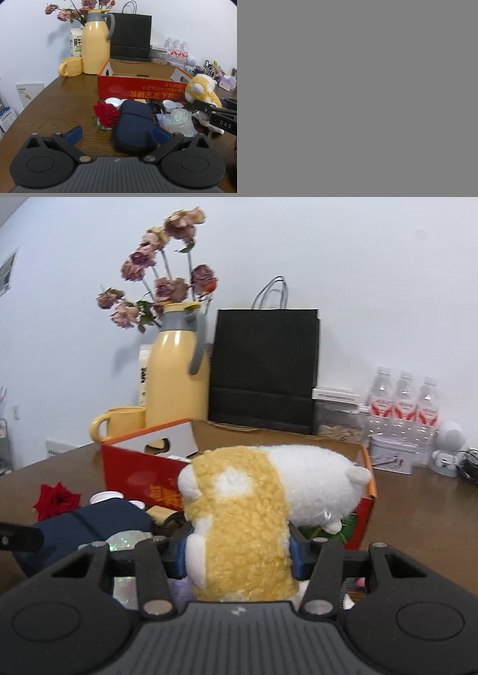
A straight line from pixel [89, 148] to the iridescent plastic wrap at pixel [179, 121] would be 163 mm long.
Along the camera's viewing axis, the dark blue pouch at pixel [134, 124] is 179 mm out.
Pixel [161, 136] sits 115 mm from the camera.
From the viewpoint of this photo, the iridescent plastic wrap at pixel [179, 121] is 164 mm away.
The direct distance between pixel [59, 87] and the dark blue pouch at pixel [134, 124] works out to 335 mm.
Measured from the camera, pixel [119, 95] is 304 mm away.
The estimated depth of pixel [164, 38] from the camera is 625 mm.
